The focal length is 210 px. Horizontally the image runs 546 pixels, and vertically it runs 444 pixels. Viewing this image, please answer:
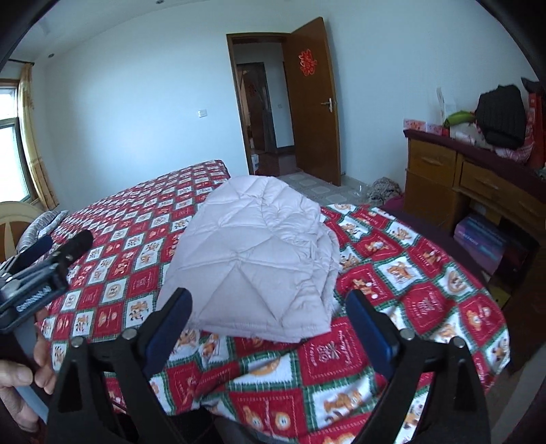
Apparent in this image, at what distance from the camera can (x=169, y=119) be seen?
1.96 metres

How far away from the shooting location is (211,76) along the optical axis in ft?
6.14

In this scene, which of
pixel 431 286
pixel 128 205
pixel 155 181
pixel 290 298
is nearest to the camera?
pixel 290 298

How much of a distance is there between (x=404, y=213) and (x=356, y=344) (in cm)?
40.8

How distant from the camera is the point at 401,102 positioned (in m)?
1.12

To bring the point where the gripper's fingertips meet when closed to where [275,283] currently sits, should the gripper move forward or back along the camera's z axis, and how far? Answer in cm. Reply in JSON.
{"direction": "forward", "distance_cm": 11.7}

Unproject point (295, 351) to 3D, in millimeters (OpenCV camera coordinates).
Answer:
(37, 153, 240)

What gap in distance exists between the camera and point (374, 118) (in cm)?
147.2

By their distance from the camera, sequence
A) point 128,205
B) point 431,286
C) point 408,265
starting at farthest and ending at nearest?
1. point 128,205
2. point 408,265
3. point 431,286

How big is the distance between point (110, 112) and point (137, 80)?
489 mm

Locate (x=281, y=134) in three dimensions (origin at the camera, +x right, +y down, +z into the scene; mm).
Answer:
(301, -2040, 3988)

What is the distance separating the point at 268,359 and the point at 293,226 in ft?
0.65

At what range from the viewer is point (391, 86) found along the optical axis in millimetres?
1126

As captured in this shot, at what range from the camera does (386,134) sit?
1.42 m

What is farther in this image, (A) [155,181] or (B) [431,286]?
(A) [155,181]

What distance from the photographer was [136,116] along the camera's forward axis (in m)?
1.77

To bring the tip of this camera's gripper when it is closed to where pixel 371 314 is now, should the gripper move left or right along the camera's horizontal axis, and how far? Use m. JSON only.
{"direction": "right", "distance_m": 0.051}

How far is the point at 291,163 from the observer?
334.1cm

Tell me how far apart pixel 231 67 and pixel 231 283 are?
2.63 meters

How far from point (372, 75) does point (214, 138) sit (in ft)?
6.05

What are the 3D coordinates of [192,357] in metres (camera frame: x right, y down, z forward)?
(-0.119, 0.200, 0.280)

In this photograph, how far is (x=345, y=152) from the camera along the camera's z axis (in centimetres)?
205.8

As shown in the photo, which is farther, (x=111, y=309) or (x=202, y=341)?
(x=111, y=309)

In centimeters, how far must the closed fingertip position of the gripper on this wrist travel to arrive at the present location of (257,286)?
11.6

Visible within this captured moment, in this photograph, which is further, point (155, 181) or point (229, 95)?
point (229, 95)

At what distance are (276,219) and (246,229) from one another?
5.5 cm

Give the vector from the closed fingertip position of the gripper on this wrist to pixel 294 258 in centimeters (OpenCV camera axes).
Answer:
(3.5, -0.4, 14.1)
